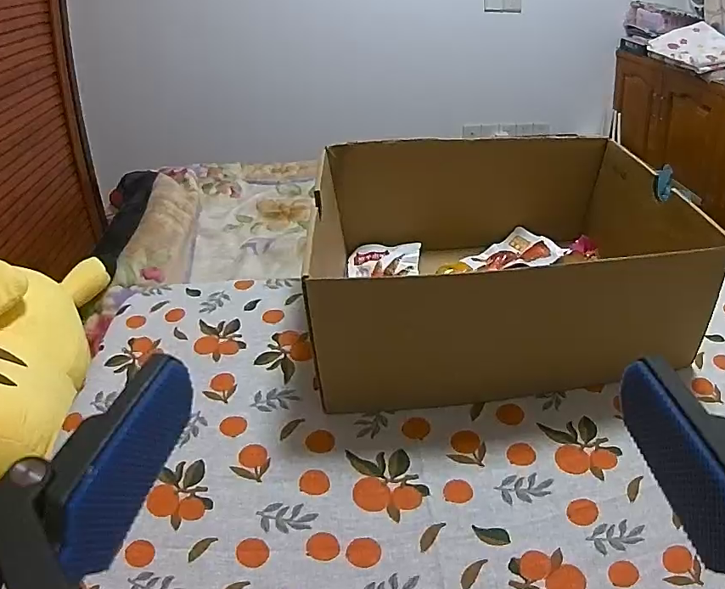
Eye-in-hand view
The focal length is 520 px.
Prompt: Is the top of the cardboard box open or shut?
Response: Open

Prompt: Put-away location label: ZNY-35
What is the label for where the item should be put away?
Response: ZNY-35

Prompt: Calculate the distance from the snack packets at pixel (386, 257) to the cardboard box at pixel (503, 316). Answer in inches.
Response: 8.3 in

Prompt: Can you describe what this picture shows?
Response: A cardboard box with some colourful packets inside sits on a cloth printed with oranges and leaves, with a yellow plush toy to the left and gripper fingers at the edges.

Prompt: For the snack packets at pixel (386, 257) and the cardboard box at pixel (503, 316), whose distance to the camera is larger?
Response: the snack packets

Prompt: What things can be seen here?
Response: Cardboard box, packets, yellow plush toy, orange-print cloth, floral bedding, wooden cabinet, gripper fingers

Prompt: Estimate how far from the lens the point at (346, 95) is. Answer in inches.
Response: 81.8 in

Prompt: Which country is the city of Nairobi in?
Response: Nairobi is in Kenya.

